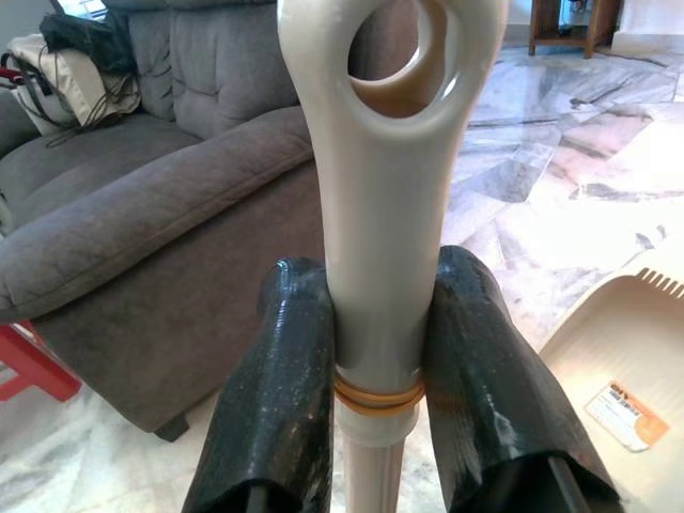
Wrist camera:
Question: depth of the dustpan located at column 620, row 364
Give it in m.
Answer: 0.53m

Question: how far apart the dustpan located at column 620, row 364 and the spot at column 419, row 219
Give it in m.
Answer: 0.59m

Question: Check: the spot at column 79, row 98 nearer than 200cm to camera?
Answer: yes

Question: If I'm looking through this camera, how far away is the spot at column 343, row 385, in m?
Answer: 0.09m

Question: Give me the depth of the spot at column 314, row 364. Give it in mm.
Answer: 69mm

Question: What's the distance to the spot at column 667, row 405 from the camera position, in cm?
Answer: 51cm

